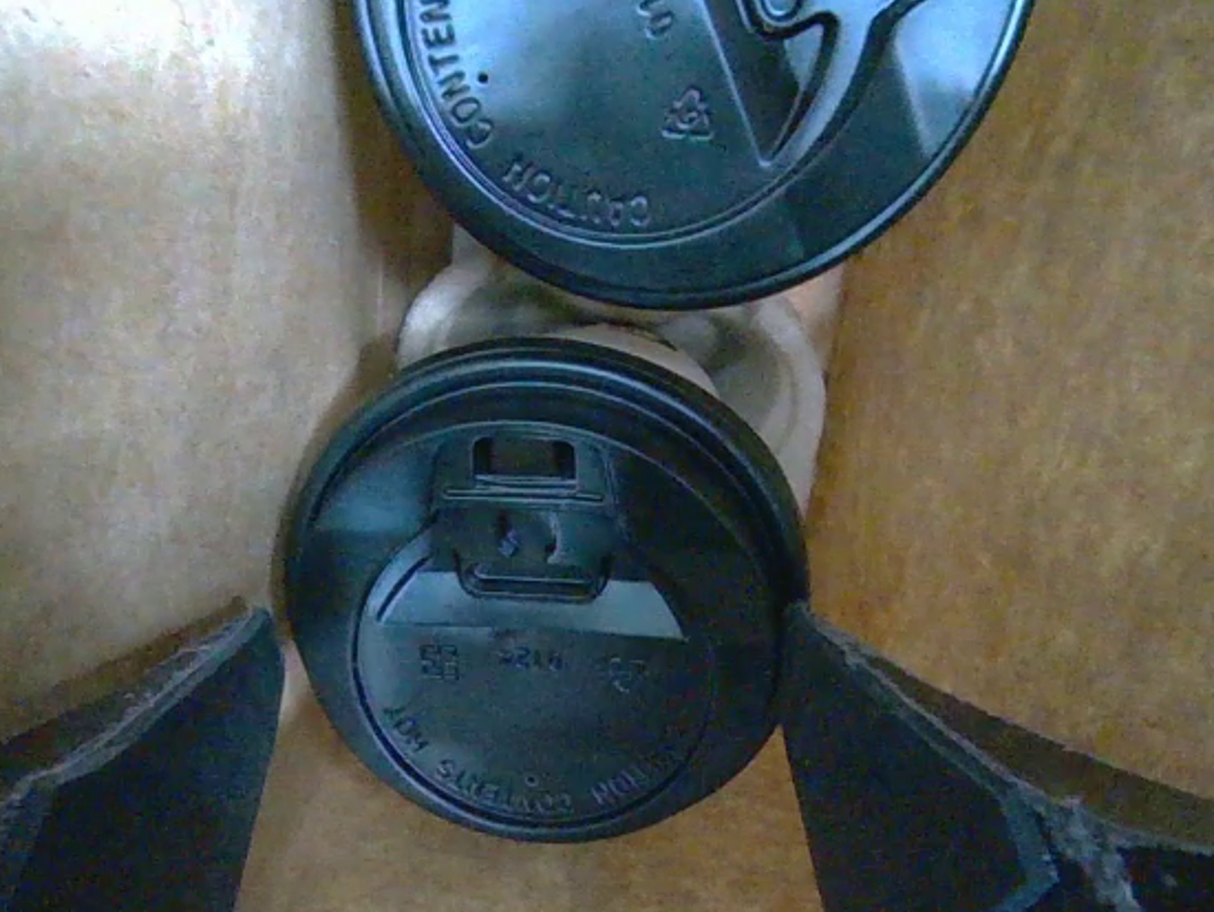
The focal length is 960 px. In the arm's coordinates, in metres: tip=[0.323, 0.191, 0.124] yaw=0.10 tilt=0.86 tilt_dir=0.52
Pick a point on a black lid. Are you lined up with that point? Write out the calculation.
Black lid: at (674, 144)
Spot straight below the gripper: (526, 631)
Offset right in the picture ≈ 0.019 m
Offset up in the picture ≈ 0.070 m
Picture right, in the arm's axes = (cos(yaw), sin(yaw)) = (cos(0.10), sin(0.10)) = (0.995, 0.100)
Picture up, in the arm's axes = (-sin(yaw), cos(yaw)) = (-0.100, 0.995)
Move = offset right × picture right + offset up × picture up = 0.019 × (0.995, 0.100) + 0.070 × (-0.100, 0.995) = (0.012, 0.072) m
Goal = tip + move = (0.323, 0.191) + (0.012, 0.072) = (0.335, 0.263) m
Distance to move = √(0.012² + 0.072²) = 0.073 m
Lined up (within 0.02 m)? 0.073 ≥ 0.02, so no
